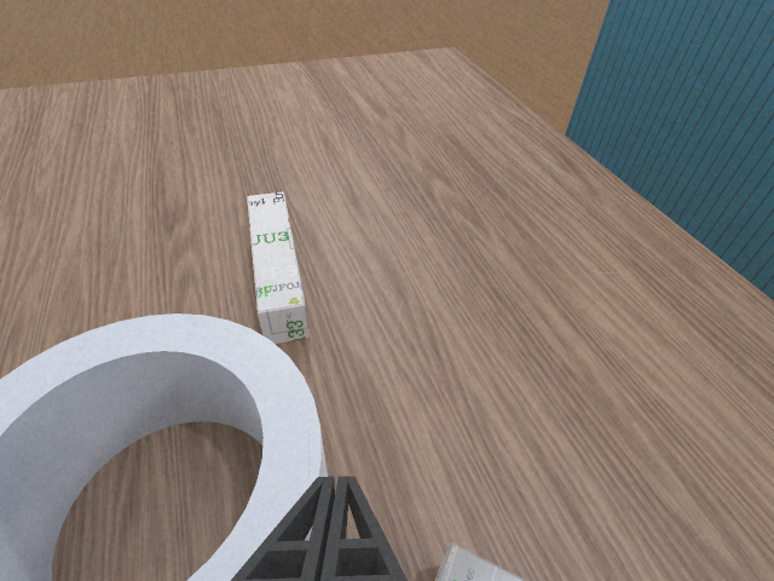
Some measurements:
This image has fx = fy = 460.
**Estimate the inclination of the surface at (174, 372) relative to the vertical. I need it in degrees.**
0 degrees

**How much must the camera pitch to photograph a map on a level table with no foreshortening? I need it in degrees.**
44 degrees

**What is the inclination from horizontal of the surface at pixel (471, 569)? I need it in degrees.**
0 degrees

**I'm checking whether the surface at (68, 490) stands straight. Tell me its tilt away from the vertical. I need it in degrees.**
0 degrees

